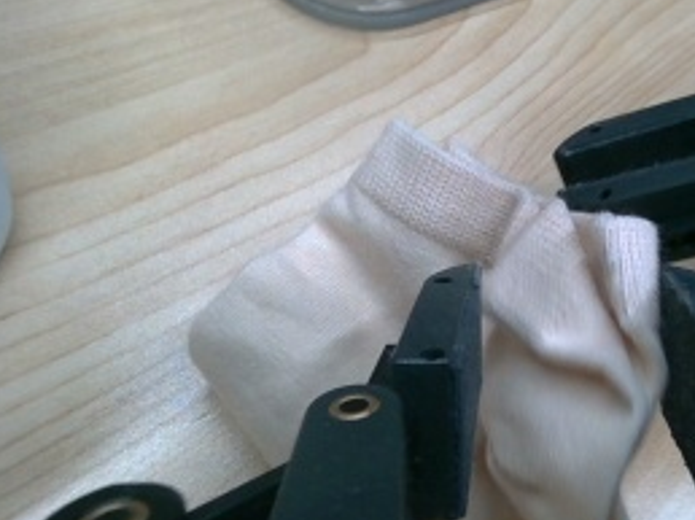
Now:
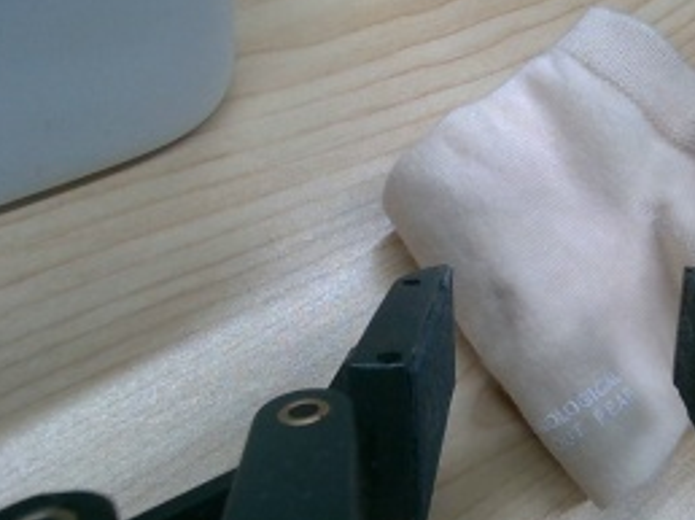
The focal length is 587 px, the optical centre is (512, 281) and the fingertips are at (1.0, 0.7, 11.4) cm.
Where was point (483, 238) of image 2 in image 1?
[295, 398]
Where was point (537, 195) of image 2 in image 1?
[351, 342]
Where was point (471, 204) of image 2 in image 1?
[278, 361]
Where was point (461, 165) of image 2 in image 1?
[265, 320]
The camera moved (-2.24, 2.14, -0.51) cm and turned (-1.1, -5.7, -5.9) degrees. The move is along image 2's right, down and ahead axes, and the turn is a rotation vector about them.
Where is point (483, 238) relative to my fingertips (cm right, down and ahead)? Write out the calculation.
In image 1: (295, 398)
Lens distortion: small
With the camera's turn undone = (295, 398) rotated by (1.1, 5.7, 5.9) degrees = (350, 364)
Parallax in x = 350 - 483 = -133 px
Pixels from centre = 350 - 512 = -162 px
Depth = (focal length × move right - pixels from centre × move ahead) / parallax = (587 × (-2.24) - (-162) × (-0.51)) / (-133) = (-1314.88 - 82.62) / (-133) = -1397.5 / (-133) = 10.5 cm
Right of the camera = (x - centre x) × depth / focal length = (483 - 512) × 10.5 / 587 = -0.5 cm
Down from the camera = (y - centre y) × depth / focal length = (238 - 281) × 10.5 / 587 = -0.8 cm
Offset = (right, down, depth) - fingertips = (-0.5, -0.8, 10.5) - (1.0, 0.7, 11.4) = (-1.5, -1.5, -0.9) cm
Between the fingers? maybe
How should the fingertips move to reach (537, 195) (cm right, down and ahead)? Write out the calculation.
In image 1: (351, 342)
Lens distortion: small
With the camera's turn undone = (351, 342) rotated by (1.1, 5.7, 5.9) degrees = (408, 316)
Parallax in x = 408 - 537 = -129 px
Pixels from centre = 408 - 512 = -104 px
Depth = (focal length × move right - pixels from centre × move ahead) / parallax = (587 × (-2.24) - (-104) × (-0.51)) / (-129) = (-1314.88 - 53.04) / (-129) = -1367.92 / (-129) = 10.6 cm
Right of the camera = (x - centre x) × depth / focal length = (537 - 512) × 10.6 / 587 = 0.5 cm
Down from the camera = (y - centre y) × depth / focal length = (195 - 281) × 10.6 / 587 = -1.6 cm
Offset = (right, down, depth) - fingertips = (0.5, -1.6, 10.6) - (1.0, 0.7, 11.4) = (-0.5, -2.3, -0.8) cm
Between the fingers? no
